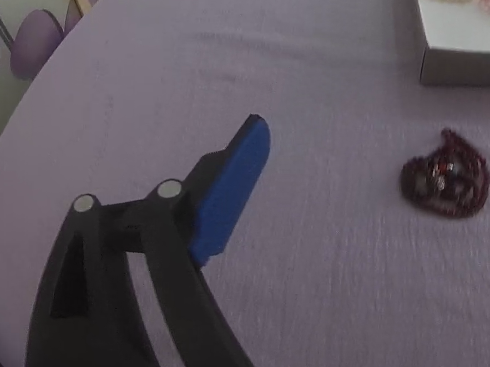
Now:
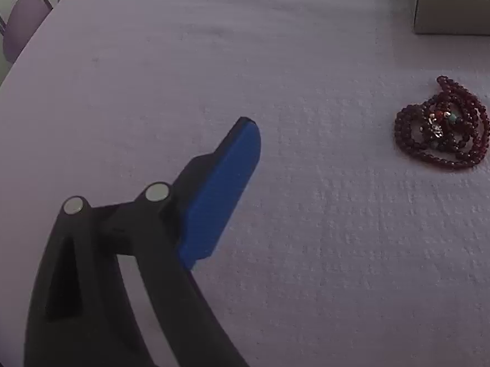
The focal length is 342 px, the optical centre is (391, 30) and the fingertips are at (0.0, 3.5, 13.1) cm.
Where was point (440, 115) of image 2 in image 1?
[443, 168]
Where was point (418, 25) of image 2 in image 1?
[424, 78]
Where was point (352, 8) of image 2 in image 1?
[360, 58]
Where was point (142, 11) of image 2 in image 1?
[155, 54]
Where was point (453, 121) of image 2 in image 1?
[455, 173]
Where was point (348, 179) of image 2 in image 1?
[356, 226]
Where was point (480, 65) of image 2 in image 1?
[482, 116]
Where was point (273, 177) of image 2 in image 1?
[287, 222]
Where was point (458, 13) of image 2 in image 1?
[463, 68]
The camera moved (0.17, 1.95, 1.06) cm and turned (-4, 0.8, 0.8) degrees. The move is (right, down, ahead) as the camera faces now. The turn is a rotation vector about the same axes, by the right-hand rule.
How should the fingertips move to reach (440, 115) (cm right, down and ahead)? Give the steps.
In image 1: (443, 168)
Lens distortion: too large to triangulate
Depth by eye ≈ 17.3 cm
Right of the camera = (x - centre x) × depth / focal length = (440 - 391) × 17.3 / 342 = 2.5 cm
Down from the camera = (y - centre y) × depth / focal length = (115 - 30) × 17.3 / 342 = 4.3 cm
From the fingertips = (right, down, depth) - fingertips = (2.5, 4.3, 17.3) - (0.0, 3.5, 13.1) = (2.5, 0.8, 4.2) cm
Is that point where the fingertips would close? no
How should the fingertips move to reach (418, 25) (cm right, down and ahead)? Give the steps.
In image 1: (424, 78)
Lens distortion: small
Without the rotation = (424, 78) rotated by (4, -0.8, -0.8) degrees = (419, 53)
Shift in y = 53 - 25 = 28 px
Pixels from centre = 53 - 30 = 23 px
Depth = (focal length × move down - pixels from centre × move ahead) / shift = (342 × 1.95 - 23 × 1.06) / 28 = (666.9 - 24.38) / 28 = 642.52 / 28 = 22.9 cm
Right of the camera = (x - centre x) × depth / focal length = (418 - 391) × 22.9 / 342 = 1.8 cm
Down from the camera = (y - centre y) × depth / focal length = (25 - 30) × 22.9 / 342 = -0.3 cm
From the fingertips = (right, down, depth) - fingertips = (1.8, -0.3, 22.9) - (0.0, 3.5, 13.1) = (1.8, -3.8, 9.8) cm
Is that point where the fingertips would close? no
